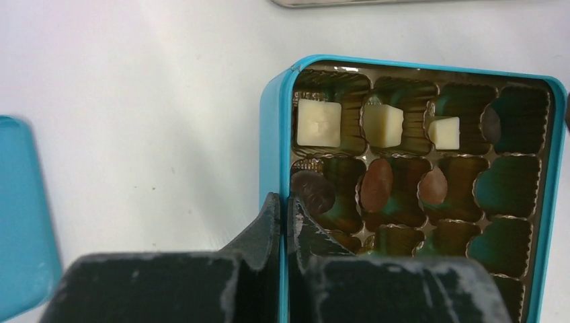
Input: Guess how far the point at (493, 29) is from the lens.
(1) 115 mm
(2) 314 mm
(3) 190 mm
Output: 2
Input: Guess how far the point at (306, 141) is from the lens.
(1) 253 mm
(2) 181 mm
Output: 2
Input: Guess how far the point at (232, 105) is from the lens.
(1) 175 mm
(2) 293 mm
Output: 2
Input: Guess how far the point at (0, 237) is from the lens.
(1) 512 mm
(2) 265 mm
Output: 2
